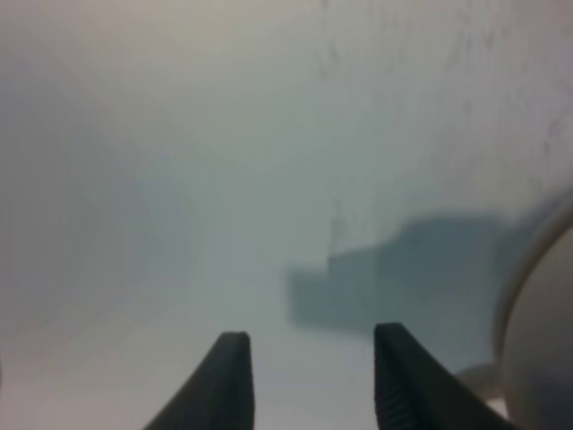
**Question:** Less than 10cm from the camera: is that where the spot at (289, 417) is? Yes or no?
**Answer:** no

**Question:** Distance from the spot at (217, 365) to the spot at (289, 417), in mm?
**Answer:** 107mm

